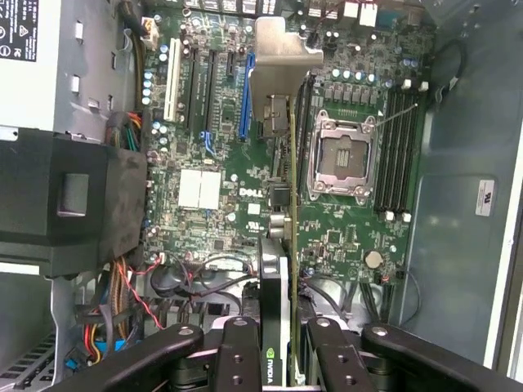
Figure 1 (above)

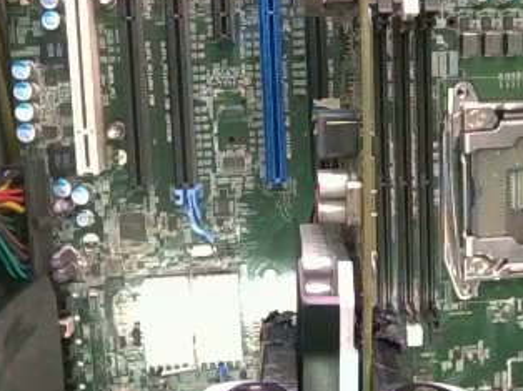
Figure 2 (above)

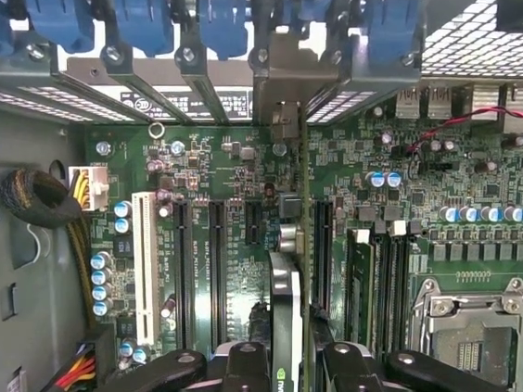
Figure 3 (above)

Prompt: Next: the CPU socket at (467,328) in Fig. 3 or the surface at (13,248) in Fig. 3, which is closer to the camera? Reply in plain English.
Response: Of the CPU socket at (467,328) in Fig. 3 and the surface at (13,248) in Fig. 3, the one in front from the camera's view is the surface at (13,248) in Fig. 3.

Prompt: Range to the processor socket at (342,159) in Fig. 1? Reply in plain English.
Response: The processor socket at (342,159) in Fig. 1 sits 36.7 cm from the camera.

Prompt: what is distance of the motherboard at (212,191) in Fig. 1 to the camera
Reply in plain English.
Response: By my estimate, the motherboard at (212,191) in Fig. 1 is 36.0 cm from the camera.

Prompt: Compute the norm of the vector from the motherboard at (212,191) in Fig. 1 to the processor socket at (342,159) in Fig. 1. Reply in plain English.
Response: The motherboard at (212,191) in Fig. 1 and the processor socket at (342,159) in Fig. 1 are 15.3 cm apart.

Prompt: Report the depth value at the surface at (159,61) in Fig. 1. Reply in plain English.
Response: The surface at (159,61) in Fig. 1 lies at roughly 35.0 cm from the camera.

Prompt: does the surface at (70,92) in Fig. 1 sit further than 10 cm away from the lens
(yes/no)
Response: yes

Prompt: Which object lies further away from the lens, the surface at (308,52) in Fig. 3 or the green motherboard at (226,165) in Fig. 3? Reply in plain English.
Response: Ranking the surface at (308,52) in Fig. 3 and the green motherboard at (226,165) in Fig. 3 by depth, the farther comes out as the green motherboard at (226,165) in Fig. 3.

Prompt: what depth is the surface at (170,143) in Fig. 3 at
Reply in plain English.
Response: Relative to the camera, the surface at (170,143) in Fig. 3 sits at a depth of 21.0 cm.

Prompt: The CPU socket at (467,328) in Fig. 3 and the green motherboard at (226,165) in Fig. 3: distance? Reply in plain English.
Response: Taking depth into account, the CPU socket at (467,328) in Fig. 3 and the green motherboard at (226,165) in Fig. 3 are 17.9 cm apart.

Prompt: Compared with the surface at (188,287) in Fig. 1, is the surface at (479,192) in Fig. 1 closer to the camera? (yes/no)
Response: yes

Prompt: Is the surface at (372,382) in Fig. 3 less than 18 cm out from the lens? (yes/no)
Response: yes

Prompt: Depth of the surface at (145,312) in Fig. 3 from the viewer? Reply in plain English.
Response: Along the camera's viewing axis, the surface at (145,312) in Fig. 3 is 20.4 cm out.

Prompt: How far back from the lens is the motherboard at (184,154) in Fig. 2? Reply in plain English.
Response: The camera depth at the motherboard at (184,154) in Fig. 2 is 29.2 cm.

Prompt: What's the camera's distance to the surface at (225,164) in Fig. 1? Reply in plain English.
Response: From the lens, the surface at (225,164) in Fig. 1 is about 36.3 cm away.

